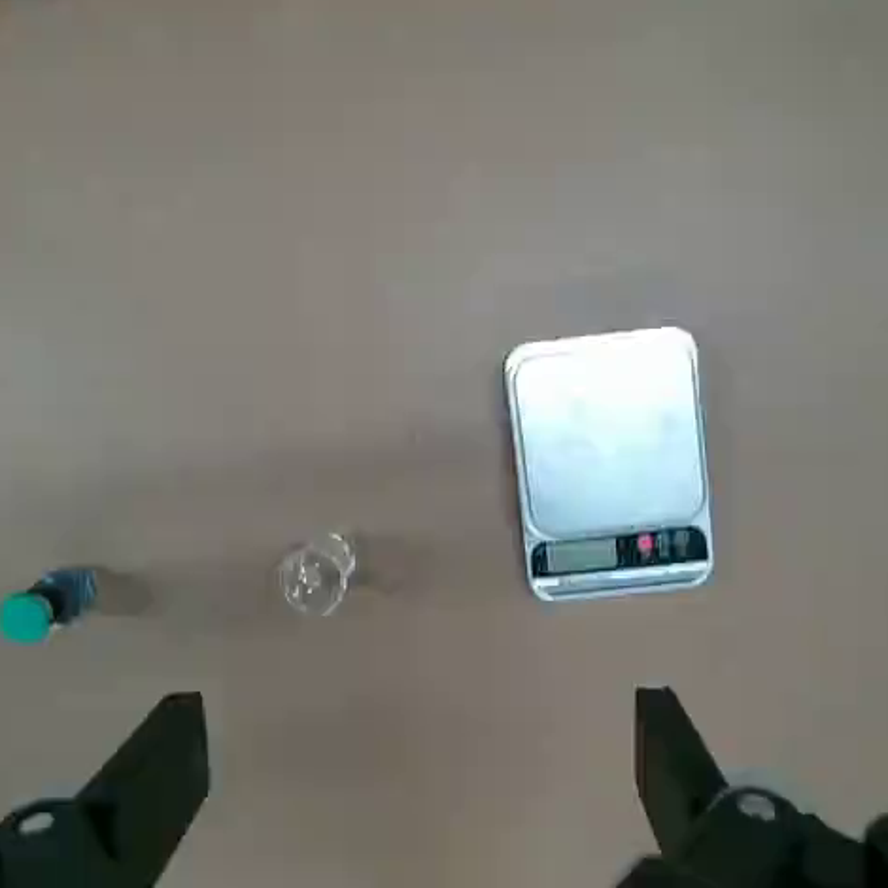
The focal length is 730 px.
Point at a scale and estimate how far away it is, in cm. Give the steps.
Position in the image: (605, 407)
Edge pixels: (597, 334), (623, 593)
Apparent size = √((623 − 597)² + (593 − 334)²) = 260 px
Physical size ≈ 20.5 cm
Distance from the camera = focal length × physical size ÷ apparent size = 730 × 20.5 ÷ 260 = 57.6 cm
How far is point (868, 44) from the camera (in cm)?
55.3
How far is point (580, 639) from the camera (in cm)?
60.3
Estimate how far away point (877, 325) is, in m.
0.57
